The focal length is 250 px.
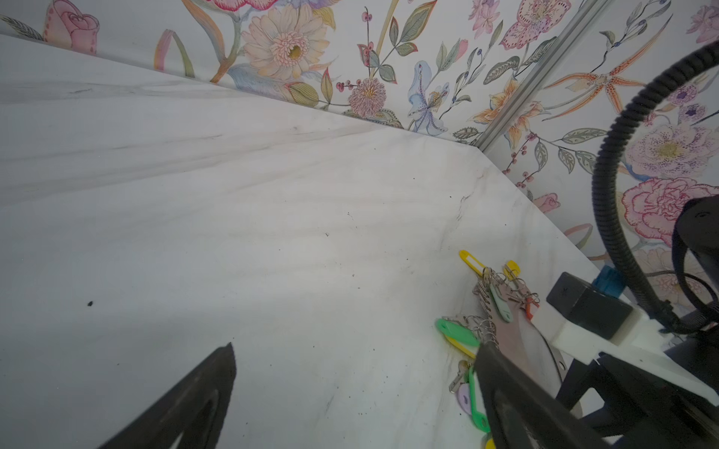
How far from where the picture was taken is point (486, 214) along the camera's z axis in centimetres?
48.7

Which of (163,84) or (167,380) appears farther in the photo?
(163,84)

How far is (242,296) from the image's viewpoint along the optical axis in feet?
0.657

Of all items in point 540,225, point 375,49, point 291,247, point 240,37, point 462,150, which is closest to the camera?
point 291,247

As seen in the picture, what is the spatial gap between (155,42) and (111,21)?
4.6cm

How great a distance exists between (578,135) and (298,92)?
689 mm

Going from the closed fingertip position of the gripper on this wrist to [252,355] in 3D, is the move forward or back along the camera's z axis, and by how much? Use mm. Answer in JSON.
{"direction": "forward", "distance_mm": 83}

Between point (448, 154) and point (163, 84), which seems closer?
point (163, 84)

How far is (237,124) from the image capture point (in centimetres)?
34.3

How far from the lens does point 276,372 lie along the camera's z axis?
17.7cm

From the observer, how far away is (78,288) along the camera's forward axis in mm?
161

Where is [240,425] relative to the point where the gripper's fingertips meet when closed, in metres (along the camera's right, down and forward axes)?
(-0.068, 0.066, 0.057)

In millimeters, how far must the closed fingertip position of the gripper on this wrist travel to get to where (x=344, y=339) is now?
127

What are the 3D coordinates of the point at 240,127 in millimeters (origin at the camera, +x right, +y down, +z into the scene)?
(-156, -114, 341)

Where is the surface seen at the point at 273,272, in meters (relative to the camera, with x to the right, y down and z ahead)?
(-0.073, 0.046, 0.225)

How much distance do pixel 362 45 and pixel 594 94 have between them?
58.3 centimetres

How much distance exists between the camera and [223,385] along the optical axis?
0.291ft

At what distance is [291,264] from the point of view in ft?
0.779

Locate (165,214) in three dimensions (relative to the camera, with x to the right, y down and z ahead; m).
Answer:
(-0.165, -0.003, 0.218)

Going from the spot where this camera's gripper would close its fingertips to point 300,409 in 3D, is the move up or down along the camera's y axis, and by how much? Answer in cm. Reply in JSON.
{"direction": "down", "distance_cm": 6.9}

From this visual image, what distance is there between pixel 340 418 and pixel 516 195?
2.120 ft

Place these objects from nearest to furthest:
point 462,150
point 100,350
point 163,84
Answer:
point 100,350, point 163,84, point 462,150

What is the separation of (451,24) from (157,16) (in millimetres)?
503

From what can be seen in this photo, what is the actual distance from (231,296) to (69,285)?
0.309 feet

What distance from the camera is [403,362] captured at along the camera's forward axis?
0.221 m

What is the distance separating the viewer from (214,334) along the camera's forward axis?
176 mm
